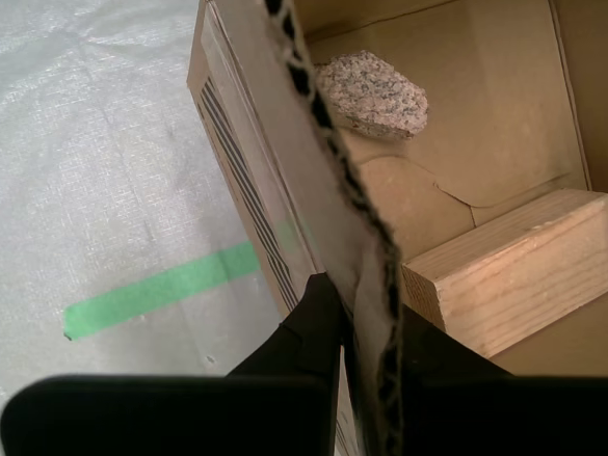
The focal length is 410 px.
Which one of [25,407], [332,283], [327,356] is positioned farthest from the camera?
[332,283]

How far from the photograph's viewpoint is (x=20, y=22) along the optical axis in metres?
0.21

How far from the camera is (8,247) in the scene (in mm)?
207

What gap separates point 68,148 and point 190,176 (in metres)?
0.07

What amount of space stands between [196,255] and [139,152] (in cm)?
6.5

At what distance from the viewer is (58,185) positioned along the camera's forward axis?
0.21 metres

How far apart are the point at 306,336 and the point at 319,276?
3.4cm

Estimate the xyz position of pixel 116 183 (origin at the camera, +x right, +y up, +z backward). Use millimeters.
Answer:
(-102, 24, -221)

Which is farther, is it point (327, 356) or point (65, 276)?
point (65, 276)

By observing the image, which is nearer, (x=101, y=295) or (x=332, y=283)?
(x=332, y=283)

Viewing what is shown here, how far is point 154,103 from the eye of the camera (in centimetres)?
22.6

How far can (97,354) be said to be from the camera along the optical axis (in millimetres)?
217

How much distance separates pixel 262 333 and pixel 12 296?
133mm

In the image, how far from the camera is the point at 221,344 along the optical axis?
0.769 ft

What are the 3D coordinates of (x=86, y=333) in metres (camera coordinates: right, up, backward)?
(-0.116, -0.057, -0.216)

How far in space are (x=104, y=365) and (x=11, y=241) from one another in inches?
3.16

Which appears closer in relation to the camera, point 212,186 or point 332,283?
point 332,283

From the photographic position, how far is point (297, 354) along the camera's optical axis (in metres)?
0.06

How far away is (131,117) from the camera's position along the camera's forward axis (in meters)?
0.22

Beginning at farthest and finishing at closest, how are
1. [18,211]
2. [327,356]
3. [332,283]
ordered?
[18,211], [332,283], [327,356]

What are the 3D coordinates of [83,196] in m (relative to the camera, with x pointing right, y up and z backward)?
(-0.118, 0.017, -0.216)

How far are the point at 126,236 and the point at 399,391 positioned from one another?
196 millimetres

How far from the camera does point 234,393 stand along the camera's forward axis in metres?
0.03
